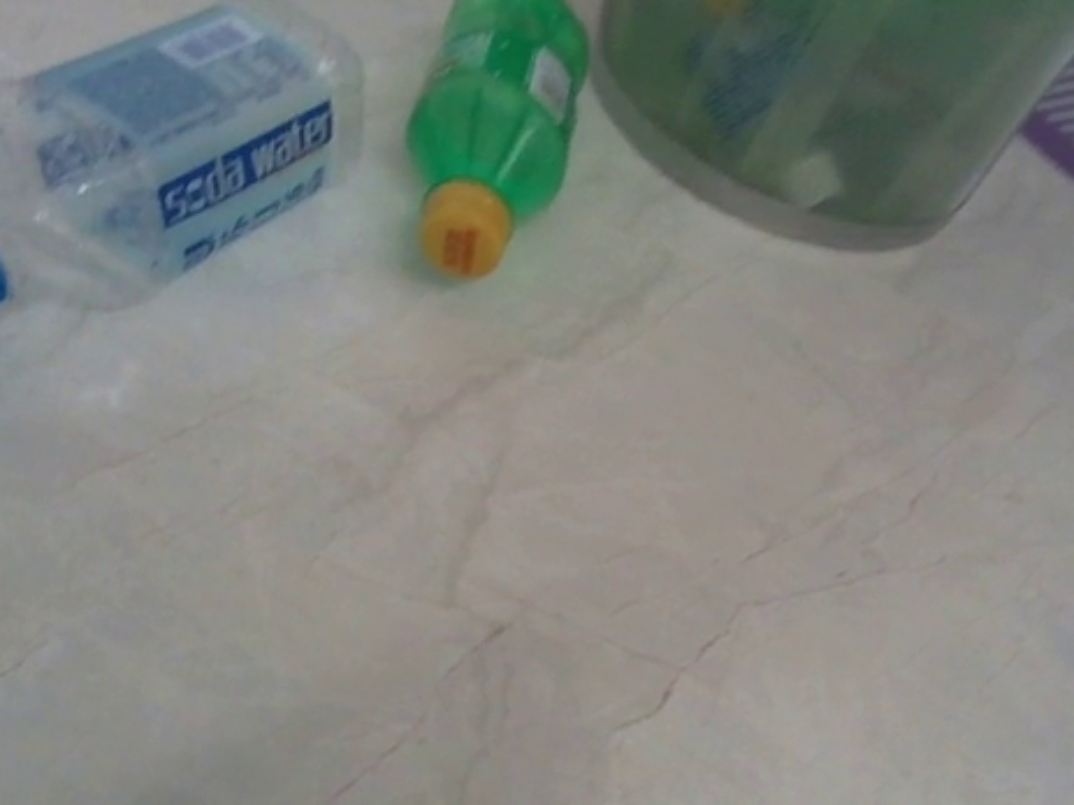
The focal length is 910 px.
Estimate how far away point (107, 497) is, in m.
0.259
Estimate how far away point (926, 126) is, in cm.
38.8
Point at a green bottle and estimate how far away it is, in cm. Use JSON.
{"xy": [490, 133], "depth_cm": 32.0}
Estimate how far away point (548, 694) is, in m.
0.265
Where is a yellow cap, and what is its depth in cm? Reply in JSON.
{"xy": [469, 221], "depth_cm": 30.7}
